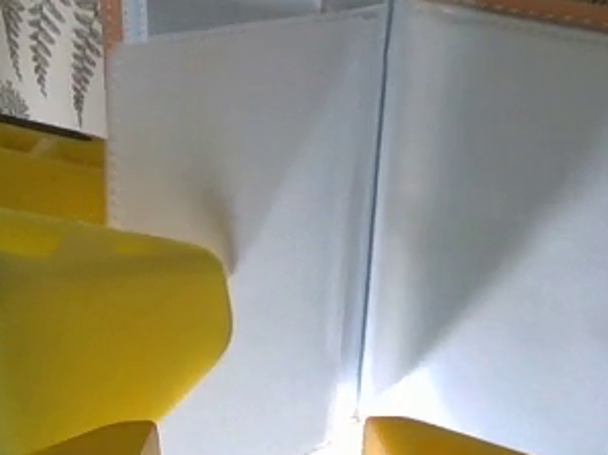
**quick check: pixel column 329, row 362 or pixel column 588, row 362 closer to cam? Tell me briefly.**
pixel column 588, row 362

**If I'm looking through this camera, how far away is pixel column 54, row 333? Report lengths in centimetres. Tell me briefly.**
Its depth is about 9.2 centimetres.

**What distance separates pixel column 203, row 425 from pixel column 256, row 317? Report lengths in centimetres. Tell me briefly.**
That's roughly 2.1 centimetres.

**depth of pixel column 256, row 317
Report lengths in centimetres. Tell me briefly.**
That's 14.5 centimetres.

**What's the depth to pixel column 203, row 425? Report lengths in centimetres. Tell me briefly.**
About 14.5 centimetres.

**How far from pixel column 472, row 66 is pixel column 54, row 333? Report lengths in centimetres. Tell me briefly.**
About 8.3 centimetres.

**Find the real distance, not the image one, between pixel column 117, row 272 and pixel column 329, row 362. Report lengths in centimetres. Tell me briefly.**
Close to 7.9 centimetres.

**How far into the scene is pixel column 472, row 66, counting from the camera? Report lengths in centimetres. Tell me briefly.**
That's 13.6 centimetres.

